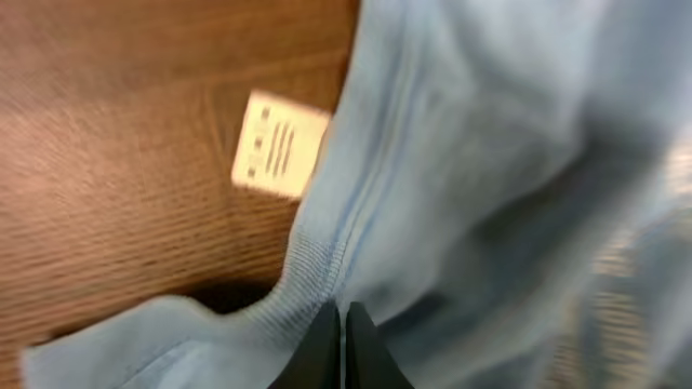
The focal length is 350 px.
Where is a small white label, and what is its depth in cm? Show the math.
Pixel: (284, 125)
Edges: (263, 189), (292, 102)
Size in the image = √((292 − 263)² + (189 − 102)²) = 92 px
Real size ≈ 2.7 cm
Distance = focal length × real size ÷ size in the image = 350 × 2.7 ÷ 92 = 10.3 cm
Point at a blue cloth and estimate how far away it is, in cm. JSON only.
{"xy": [493, 219], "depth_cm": 11.9}
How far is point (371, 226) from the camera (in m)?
0.110
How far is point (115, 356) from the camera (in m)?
0.099
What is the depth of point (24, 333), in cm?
9.6
